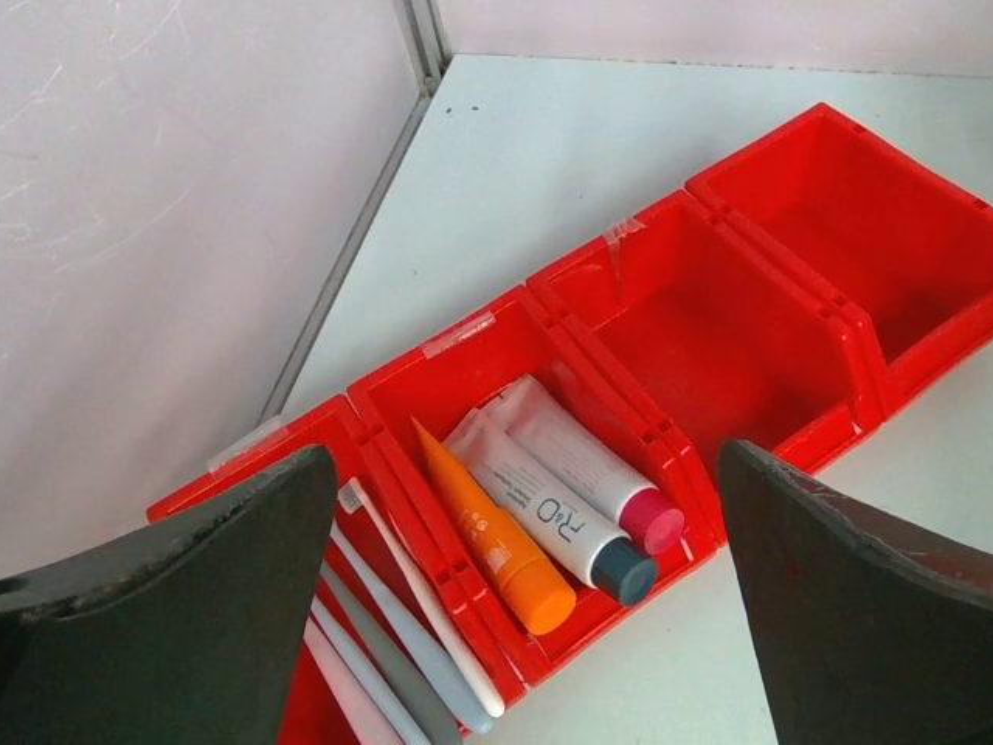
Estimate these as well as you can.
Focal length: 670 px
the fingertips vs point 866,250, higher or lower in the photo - Lower.
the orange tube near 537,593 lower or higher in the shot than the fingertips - Lower.
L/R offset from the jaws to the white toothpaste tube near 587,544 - Right 3cm.
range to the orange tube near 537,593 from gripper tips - 18cm.
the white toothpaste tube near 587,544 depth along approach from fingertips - 6cm.
